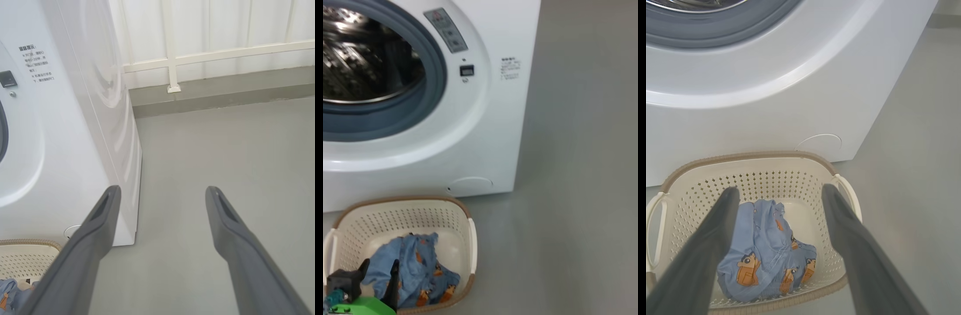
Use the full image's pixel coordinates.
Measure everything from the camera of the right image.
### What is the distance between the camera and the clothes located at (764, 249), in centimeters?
28.9

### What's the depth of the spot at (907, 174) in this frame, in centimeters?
53.6

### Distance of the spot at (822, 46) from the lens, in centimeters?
27.5

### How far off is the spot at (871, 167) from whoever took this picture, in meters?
0.534

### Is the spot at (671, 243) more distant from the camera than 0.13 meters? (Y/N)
Y

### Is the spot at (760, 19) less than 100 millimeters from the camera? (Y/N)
N

